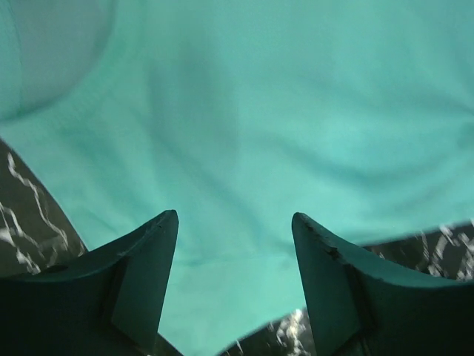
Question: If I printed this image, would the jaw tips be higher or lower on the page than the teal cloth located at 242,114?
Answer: lower

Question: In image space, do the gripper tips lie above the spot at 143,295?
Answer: yes

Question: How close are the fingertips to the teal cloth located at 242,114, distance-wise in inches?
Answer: 4 in

